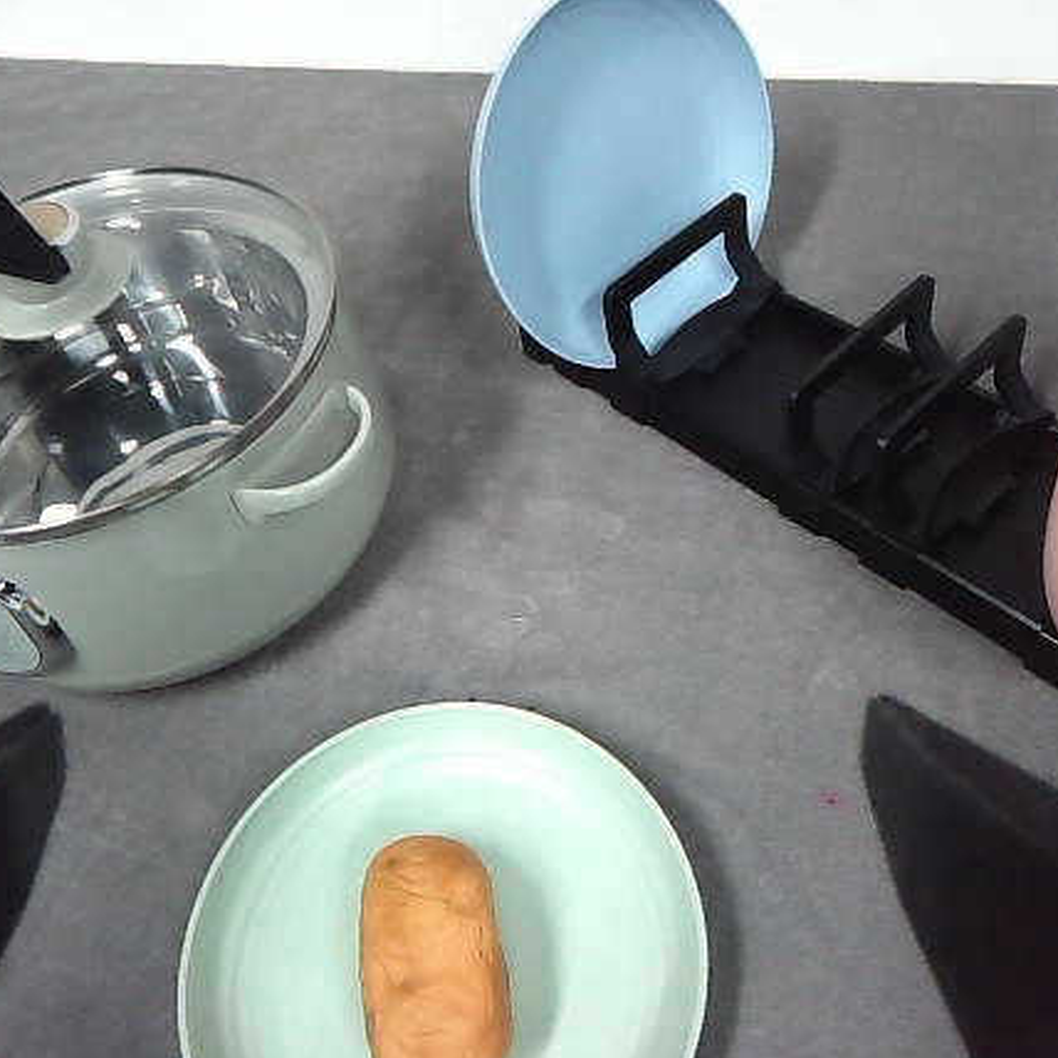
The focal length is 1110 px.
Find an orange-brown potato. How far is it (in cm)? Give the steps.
Pixel: (436, 950)
Opposite edges: (359, 950), (503, 950)
Size in the image = 503 - 359 = 144 px
Actual size ≈ 5.1 cm
Depth = focal length · actual size / size in the image = 1110 · 5.1 / 144 = 39.3 cm
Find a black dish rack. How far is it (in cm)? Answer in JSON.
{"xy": [888, 461], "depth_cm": 49.8}
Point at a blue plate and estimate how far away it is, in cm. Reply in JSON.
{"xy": [621, 161], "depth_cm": 60.3}
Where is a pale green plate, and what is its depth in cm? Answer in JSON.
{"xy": [273, 920], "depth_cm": 45.4}
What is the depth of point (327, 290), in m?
0.514
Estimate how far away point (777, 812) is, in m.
0.458
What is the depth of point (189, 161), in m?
0.867
